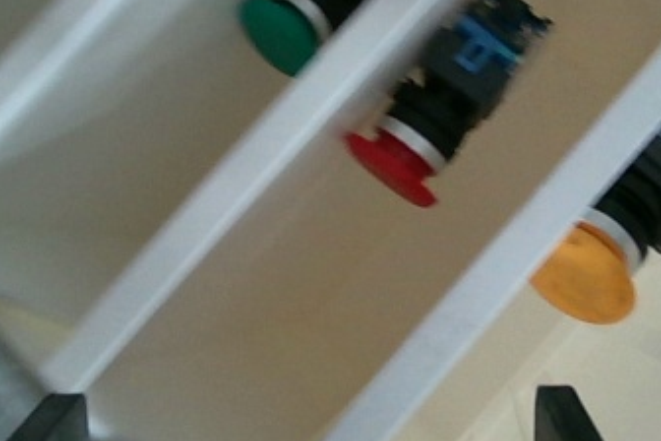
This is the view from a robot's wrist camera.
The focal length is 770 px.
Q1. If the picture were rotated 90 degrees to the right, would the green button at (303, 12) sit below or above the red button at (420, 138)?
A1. Above

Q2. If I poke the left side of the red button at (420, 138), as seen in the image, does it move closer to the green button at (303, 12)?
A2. No

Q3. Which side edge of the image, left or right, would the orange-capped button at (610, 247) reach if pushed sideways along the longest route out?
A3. Left

